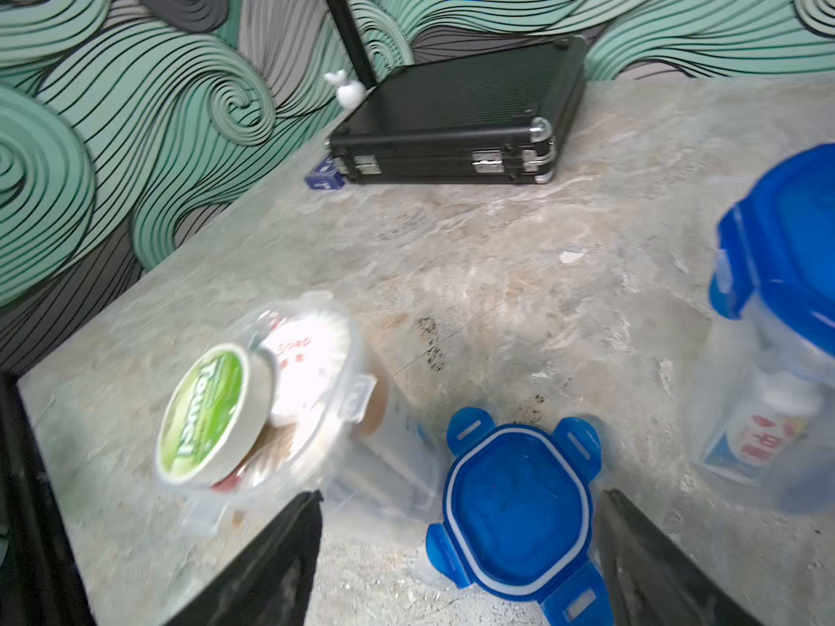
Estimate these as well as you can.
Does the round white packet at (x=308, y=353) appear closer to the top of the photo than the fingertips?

yes

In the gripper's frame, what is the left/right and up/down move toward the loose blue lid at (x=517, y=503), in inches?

1.5 in to the right / 4.1 in down

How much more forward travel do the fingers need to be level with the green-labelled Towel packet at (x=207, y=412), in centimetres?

3.3 cm

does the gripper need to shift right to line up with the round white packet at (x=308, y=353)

no

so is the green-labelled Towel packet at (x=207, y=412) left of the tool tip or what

yes

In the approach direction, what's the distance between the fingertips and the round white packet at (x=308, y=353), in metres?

0.050 m

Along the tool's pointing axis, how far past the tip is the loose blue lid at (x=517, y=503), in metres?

0.079 m

